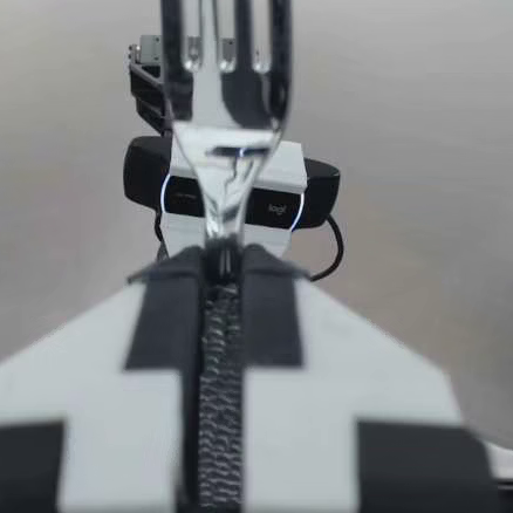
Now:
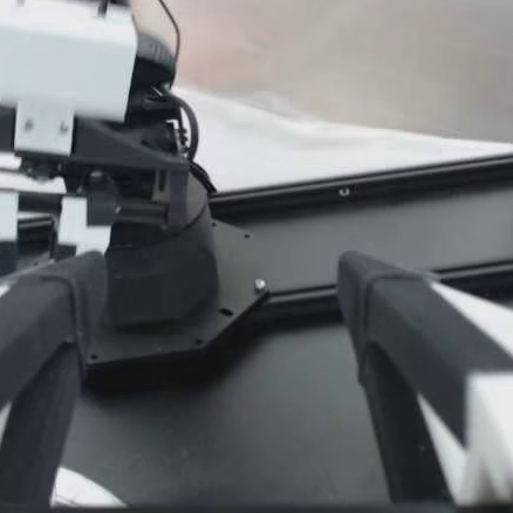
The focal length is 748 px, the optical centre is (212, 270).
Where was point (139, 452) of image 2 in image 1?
out of view
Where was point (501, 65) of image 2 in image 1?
out of view
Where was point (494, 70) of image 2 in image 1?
out of view
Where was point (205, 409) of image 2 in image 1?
out of view
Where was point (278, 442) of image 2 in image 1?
out of view
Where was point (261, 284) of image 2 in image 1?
out of view
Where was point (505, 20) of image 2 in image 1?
out of view
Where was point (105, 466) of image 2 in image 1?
out of view
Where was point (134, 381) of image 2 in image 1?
out of view
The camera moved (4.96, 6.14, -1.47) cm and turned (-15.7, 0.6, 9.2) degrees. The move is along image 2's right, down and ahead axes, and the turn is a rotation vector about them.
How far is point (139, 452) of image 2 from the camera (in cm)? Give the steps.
Same point in image 1: out of view, so can't triangulate
Estimated depth ≈ 49.4 cm
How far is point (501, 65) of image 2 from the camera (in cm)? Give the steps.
Same point in image 1: out of view, so can't triangulate
Estimated depth ≈ 72.3 cm
